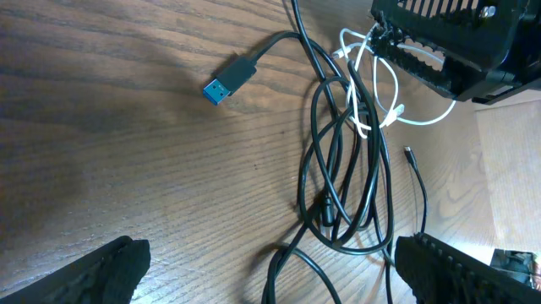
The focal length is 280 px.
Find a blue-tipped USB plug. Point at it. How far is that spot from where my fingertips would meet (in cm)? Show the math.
Where the fingertips would meet: at (270, 249), depth ≈ 9.5 cm
Blue-tipped USB plug: at (239, 71), depth ≈ 18.0 cm
Ahead = object depth - fingertip depth = 18.0 - 9.5 = 8.5 cm
Right of the fingertips ≈ -2.1 cm
Down from the fingertips ≈ -8.7 cm
Distance = √(ahead² + right² + down²) = √(8.5² + (-2.1)² + (-8.7)²) = 12.3 cm
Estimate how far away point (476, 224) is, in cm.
63.3
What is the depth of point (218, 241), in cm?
16.2
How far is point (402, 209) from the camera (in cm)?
35.2
